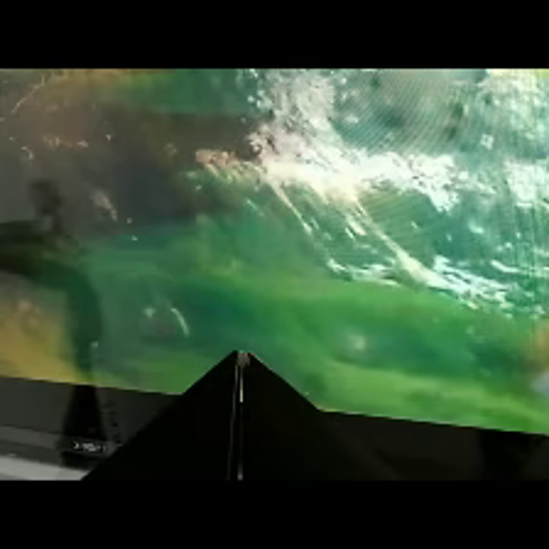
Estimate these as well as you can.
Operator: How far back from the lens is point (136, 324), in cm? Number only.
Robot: 40.8
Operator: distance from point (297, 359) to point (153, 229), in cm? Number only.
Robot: 13.9
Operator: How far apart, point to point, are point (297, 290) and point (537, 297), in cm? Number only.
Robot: 13.8
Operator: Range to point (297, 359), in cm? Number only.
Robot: 36.6
